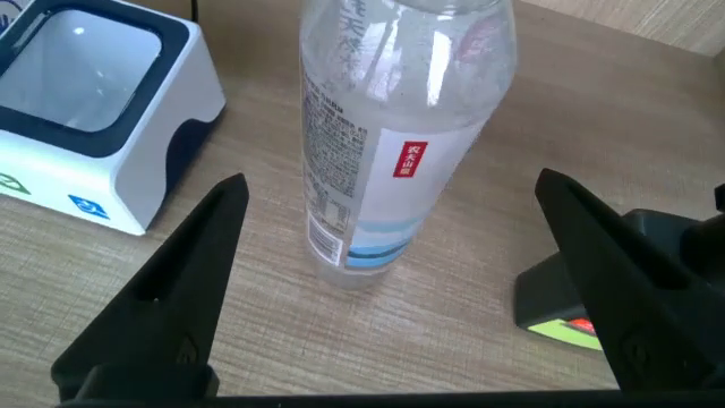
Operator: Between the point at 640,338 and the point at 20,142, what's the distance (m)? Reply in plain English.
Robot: As the crow flies, the point at 640,338 to the point at 20,142 is 0.271 m.
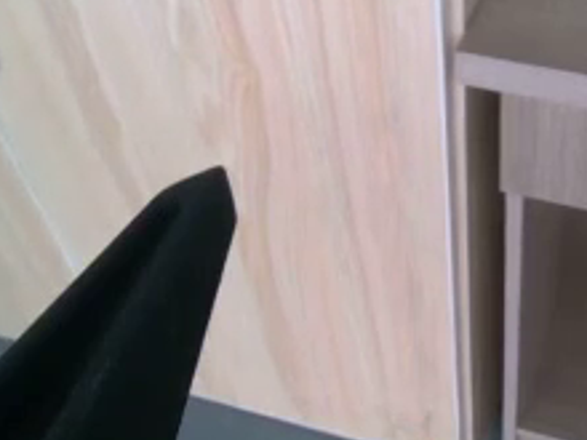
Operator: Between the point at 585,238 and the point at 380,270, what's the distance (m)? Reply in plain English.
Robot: As the crow flies, the point at 585,238 to the point at 380,270 is 0.432 m.
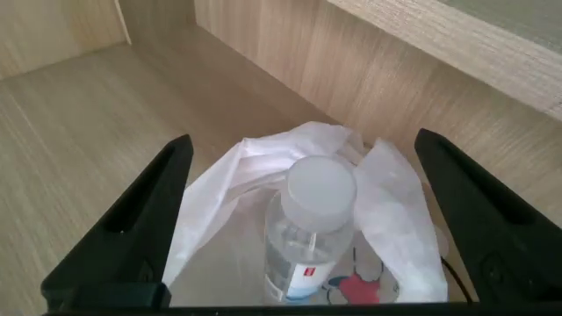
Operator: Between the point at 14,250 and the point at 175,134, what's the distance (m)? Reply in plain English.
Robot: As the crow flies, the point at 14,250 to the point at 175,134 is 0.196 m.
